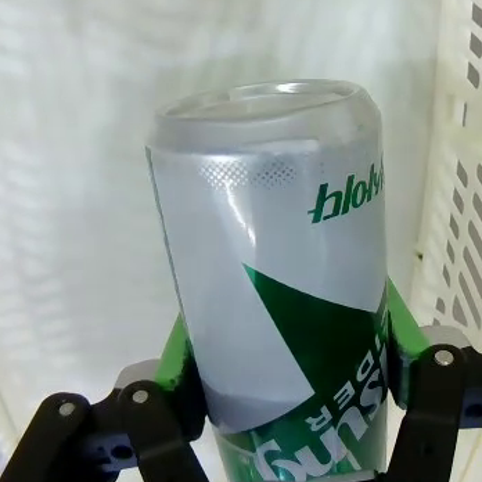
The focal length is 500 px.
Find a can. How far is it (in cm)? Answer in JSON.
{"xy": [268, 171], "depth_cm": 8.8}
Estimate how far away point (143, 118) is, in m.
0.206
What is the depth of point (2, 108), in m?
0.198
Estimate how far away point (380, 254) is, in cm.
10.6
